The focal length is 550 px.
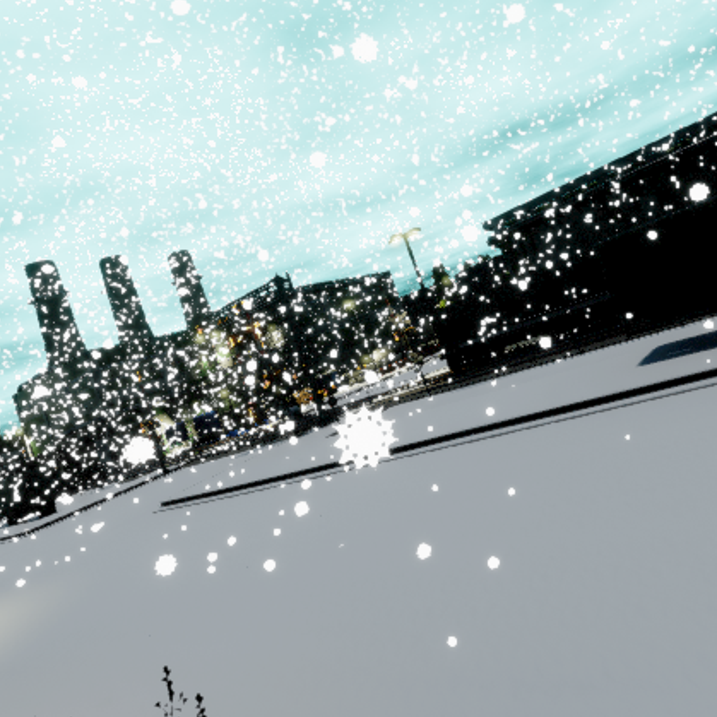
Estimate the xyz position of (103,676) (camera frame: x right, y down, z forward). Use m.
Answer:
(-3.60, 4.56, 9.27)

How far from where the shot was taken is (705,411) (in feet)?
31.4

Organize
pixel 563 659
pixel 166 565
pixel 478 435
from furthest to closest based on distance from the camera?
pixel 478 435 → pixel 563 659 → pixel 166 565

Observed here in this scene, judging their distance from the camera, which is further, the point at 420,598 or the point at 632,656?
the point at 420,598

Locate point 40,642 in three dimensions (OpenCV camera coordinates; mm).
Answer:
(-6084, 5447, 12541)

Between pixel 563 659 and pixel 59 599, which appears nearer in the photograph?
pixel 563 659

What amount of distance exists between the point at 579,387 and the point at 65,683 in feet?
40.7

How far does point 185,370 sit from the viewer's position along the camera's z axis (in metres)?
79.4

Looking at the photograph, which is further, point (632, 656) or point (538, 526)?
point (538, 526)

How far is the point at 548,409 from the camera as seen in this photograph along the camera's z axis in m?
13.7

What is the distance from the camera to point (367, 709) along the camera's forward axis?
18.3 ft

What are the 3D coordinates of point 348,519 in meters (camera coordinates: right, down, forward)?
(-0.11, 3.33, 12.25)

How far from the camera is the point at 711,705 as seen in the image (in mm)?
3818

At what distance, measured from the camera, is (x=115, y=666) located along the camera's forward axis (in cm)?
947

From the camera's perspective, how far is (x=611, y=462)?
9.06 m

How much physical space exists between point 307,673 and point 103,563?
13628 mm

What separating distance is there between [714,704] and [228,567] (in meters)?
10.1

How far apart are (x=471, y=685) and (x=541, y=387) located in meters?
13.1

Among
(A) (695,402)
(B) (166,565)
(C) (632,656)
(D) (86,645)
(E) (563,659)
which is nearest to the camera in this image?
(B) (166,565)

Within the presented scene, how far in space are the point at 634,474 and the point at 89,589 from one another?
44.6 ft

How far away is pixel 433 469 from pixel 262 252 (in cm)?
735

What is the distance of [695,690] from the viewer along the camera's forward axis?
157 inches

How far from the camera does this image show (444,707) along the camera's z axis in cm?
511
